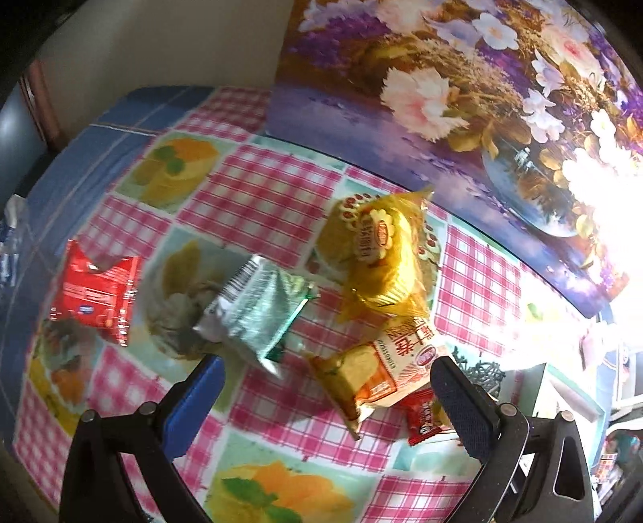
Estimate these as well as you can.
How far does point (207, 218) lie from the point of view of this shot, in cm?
~19.7 cm
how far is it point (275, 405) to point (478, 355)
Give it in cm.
~18.0 cm
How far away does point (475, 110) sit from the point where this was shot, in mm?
~155 mm
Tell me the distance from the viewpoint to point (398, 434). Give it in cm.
~15.7 cm
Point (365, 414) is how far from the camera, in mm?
~135 mm
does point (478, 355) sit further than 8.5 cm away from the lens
yes
